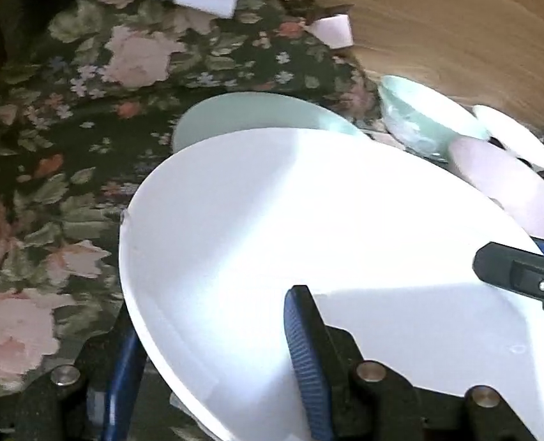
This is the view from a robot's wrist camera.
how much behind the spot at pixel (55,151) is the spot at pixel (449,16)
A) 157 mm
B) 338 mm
A) 157 mm
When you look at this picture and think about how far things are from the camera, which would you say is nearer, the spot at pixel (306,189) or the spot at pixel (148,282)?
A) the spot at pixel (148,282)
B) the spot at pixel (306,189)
A) the spot at pixel (148,282)
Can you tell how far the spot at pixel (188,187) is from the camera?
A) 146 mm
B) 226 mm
A) 146 mm
